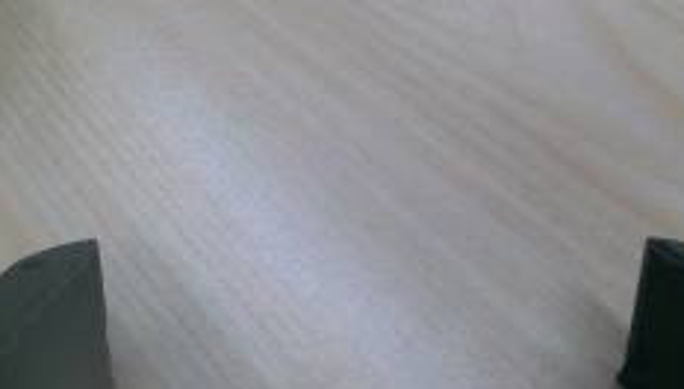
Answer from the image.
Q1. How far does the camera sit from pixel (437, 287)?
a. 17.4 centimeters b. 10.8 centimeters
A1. b.

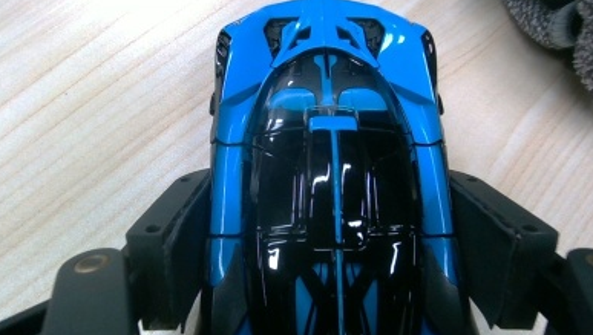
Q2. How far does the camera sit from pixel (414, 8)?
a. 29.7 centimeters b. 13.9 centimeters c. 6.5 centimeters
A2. b.

